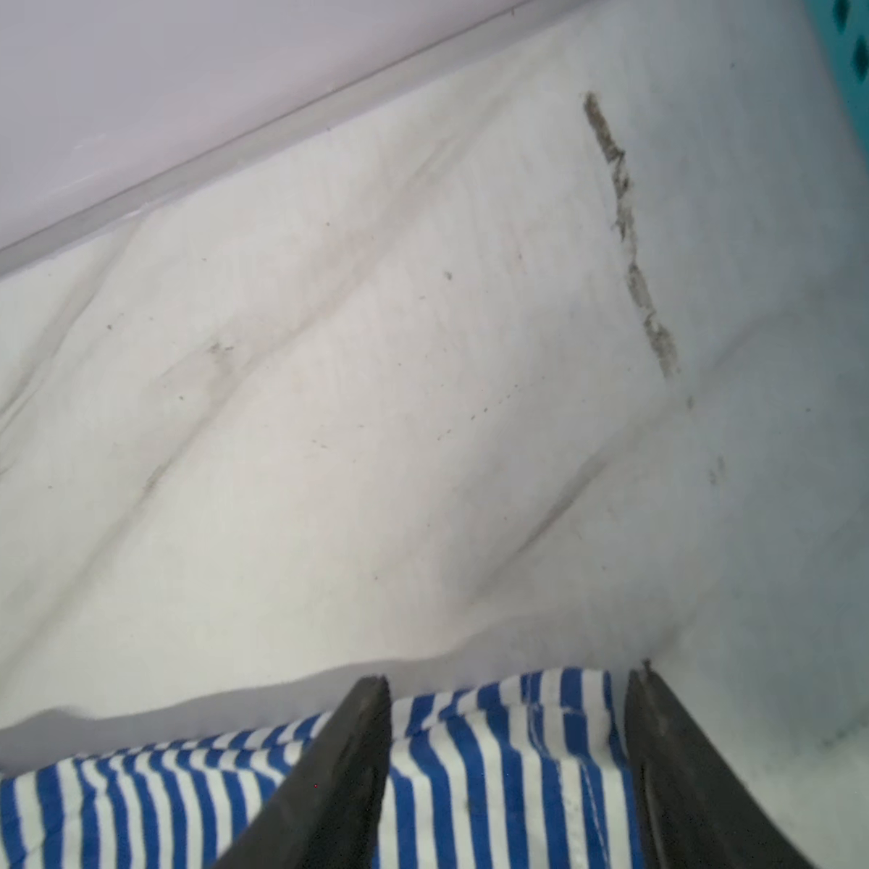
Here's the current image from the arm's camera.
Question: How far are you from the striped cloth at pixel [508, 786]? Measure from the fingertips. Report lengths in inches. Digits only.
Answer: 1.1

